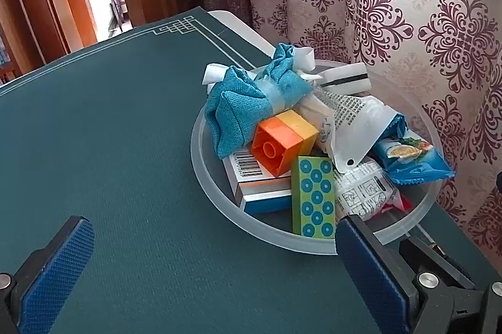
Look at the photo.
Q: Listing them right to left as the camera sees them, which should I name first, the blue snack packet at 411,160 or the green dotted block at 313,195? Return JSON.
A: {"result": "the blue snack packet"}
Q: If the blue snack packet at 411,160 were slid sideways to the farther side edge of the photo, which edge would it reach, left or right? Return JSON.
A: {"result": "left"}
